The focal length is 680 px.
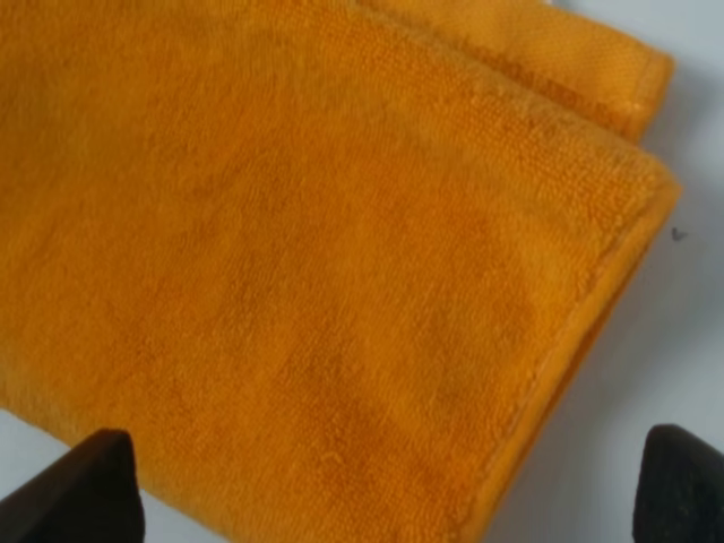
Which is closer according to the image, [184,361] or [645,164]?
[645,164]

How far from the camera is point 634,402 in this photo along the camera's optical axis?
18.7 centimetres

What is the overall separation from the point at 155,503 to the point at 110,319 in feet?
0.215

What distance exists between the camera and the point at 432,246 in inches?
7.23

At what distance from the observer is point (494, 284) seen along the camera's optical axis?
0.582 ft

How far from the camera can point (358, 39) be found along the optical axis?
0.177m

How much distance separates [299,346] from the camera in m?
0.195

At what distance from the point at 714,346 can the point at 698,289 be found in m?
0.016

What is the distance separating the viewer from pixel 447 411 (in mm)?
180

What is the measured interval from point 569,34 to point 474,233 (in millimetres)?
58

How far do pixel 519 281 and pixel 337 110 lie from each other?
0.069 m

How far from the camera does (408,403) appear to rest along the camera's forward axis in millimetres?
183

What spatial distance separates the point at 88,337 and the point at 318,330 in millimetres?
75

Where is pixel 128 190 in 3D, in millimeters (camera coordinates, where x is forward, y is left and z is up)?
(216, 73, 27)

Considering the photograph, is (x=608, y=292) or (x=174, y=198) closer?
(x=608, y=292)

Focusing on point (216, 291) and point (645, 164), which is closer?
point (645, 164)

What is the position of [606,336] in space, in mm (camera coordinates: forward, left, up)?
(189, -68, -17)

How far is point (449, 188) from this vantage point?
180 mm

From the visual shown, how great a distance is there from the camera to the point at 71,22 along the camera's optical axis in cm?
21.9

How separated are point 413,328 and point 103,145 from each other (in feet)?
0.381

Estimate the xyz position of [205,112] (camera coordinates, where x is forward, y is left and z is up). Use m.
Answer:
(0.207, 0.047, 0.049)
